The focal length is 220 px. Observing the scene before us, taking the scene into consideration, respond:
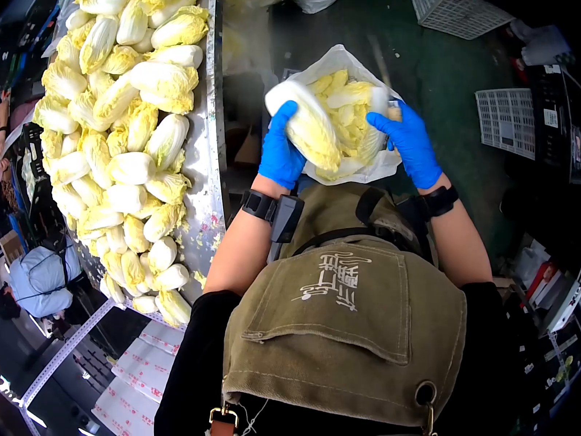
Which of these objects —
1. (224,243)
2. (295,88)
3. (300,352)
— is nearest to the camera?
(300,352)

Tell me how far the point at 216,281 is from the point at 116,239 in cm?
47.4

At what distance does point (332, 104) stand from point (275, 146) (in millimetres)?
321

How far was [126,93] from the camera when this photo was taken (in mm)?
335

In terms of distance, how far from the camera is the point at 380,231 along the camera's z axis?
1.106 feet

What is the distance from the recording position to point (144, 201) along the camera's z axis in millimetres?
470

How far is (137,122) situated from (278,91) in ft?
1.17

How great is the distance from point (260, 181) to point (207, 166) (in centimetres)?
22.4

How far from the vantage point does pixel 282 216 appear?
1.024ft

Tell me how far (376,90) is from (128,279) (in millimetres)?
768

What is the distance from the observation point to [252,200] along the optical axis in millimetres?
326

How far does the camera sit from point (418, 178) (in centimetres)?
28.6

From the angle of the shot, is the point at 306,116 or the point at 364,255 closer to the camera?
the point at 364,255

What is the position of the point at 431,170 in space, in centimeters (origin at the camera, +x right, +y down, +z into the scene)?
(20.3, -6.8, 26.9)

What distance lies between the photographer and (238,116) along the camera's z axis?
2.411 feet

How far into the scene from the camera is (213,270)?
335mm

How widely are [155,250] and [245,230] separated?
0.41m

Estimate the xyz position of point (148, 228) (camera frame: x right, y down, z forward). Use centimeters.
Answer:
(-38.5, 2.9, 52.0)

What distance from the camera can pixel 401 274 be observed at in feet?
0.66

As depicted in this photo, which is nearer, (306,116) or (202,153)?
(306,116)

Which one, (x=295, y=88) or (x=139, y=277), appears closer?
(x=295, y=88)

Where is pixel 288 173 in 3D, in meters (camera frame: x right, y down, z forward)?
(-0.003, -0.067, 0.330)

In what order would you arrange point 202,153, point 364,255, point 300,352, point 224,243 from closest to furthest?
point 300,352 → point 364,255 → point 224,243 → point 202,153
